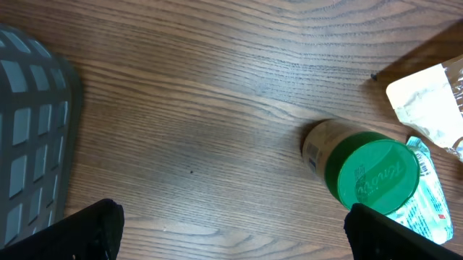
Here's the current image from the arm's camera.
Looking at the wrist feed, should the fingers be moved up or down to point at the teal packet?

down

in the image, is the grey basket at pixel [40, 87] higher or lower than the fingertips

higher

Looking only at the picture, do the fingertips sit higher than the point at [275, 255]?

yes

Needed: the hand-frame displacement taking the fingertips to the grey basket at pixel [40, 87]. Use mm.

129 to the left, then 29 up, then 83 forward

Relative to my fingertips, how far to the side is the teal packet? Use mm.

206 to the right

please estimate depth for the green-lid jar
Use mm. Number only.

177

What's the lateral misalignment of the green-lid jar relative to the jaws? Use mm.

102 to the right

